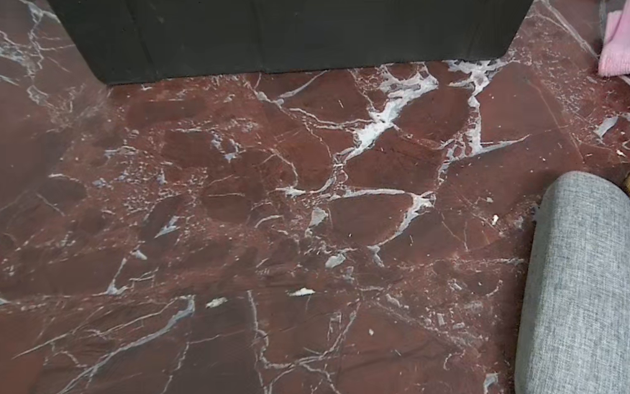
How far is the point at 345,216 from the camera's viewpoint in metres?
0.287

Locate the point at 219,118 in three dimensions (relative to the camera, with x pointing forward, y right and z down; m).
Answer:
(0.325, -0.067, -0.054)

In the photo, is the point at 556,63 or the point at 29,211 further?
the point at 556,63

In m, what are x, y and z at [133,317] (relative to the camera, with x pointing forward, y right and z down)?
(0.258, -0.099, 0.064)

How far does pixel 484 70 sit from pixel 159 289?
0.987ft

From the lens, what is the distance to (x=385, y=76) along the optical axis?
0.348 metres

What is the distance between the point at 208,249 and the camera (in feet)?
0.908

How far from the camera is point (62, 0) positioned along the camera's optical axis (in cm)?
27.1

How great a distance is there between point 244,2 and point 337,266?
171mm

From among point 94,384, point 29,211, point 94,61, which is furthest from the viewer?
point 94,61

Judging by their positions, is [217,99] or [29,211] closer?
[29,211]

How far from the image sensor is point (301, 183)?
0.298 metres

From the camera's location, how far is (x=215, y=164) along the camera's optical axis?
1.003 feet

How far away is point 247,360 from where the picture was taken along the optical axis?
9.64 inches

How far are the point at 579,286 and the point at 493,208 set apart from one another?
0.083 metres

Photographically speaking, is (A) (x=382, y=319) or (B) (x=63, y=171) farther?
(B) (x=63, y=171)

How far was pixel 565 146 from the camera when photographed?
0.315 metres

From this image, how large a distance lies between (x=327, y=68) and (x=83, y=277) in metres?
0.216

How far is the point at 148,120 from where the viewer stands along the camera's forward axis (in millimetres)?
323

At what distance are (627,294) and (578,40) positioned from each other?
0.866 feet

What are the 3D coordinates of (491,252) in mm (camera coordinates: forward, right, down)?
(273, 122, 36)

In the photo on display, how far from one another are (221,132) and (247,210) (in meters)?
0.064

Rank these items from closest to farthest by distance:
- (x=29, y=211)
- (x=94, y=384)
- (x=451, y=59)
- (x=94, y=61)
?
(x=94, y=384) < (x=29, y=211) < (x=94, y=61) < (x=451, y=59)
